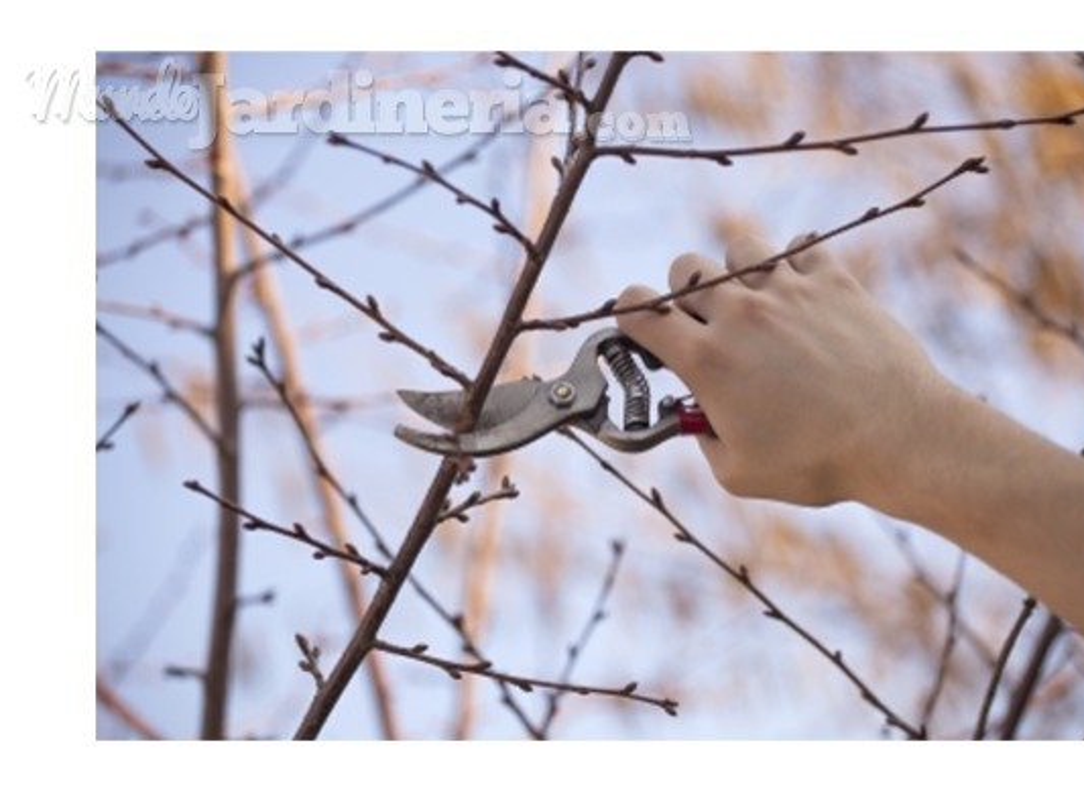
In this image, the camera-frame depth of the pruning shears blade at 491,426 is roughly 36.2 in.
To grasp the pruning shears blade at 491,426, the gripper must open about 0.9 in.
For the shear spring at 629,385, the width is 0.4 in.
